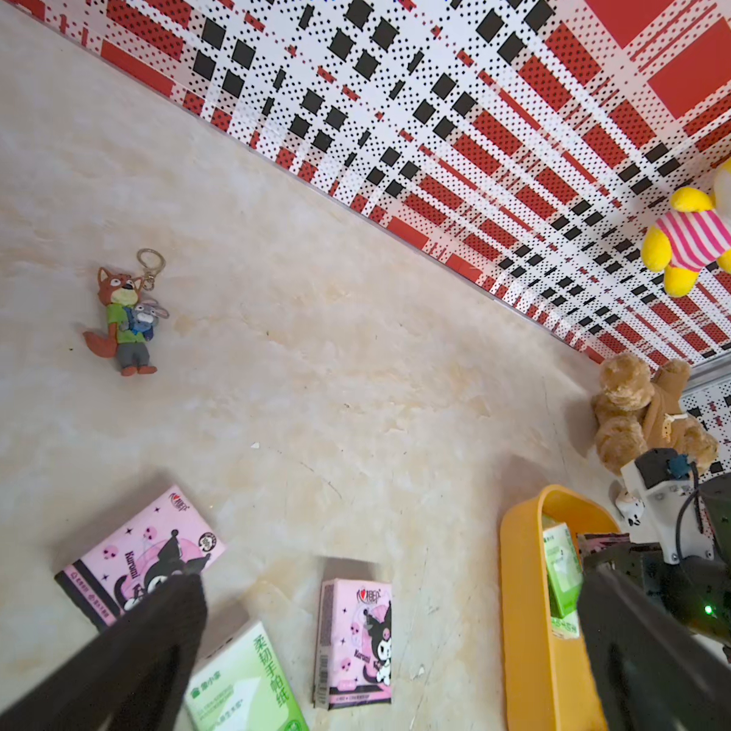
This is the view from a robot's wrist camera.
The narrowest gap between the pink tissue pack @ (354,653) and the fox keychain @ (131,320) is 7.6 inches.
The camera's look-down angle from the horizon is 47°.
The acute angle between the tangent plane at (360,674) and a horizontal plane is 2°.
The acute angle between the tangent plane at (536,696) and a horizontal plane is 82°.
